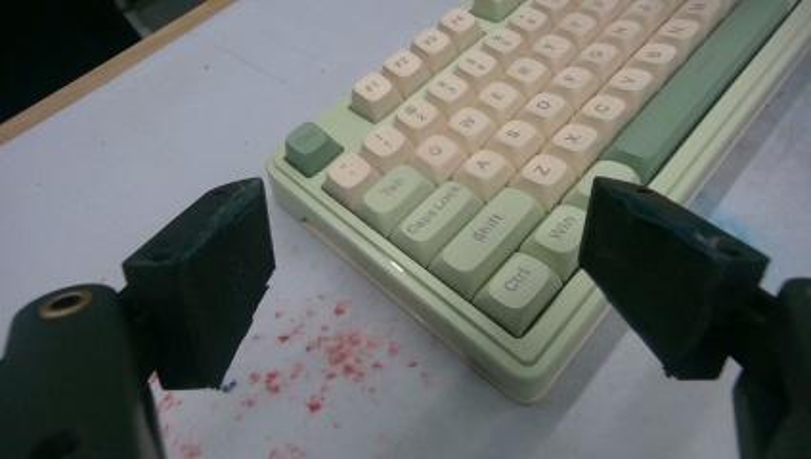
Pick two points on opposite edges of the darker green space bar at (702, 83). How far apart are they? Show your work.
Real size ≈ 1.7 cm
Opposite edges: (682, 67), (718, 96)
Apparent size = sqrt((718 - 682)^2 + (96 - 67)^2) = 46 px
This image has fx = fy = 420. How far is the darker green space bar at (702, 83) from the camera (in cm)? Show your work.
Depth = focal length * real size / apparent size = 420 * 1.7 / 46 = 15.5 cm
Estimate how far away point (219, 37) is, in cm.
33.6
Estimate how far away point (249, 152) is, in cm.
23.7
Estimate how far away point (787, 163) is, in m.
0.157
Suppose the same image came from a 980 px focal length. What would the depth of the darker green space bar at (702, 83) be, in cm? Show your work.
Depth = focal length * real size / apparent size = 980 * 1.7 / 46 = 36.2 cm
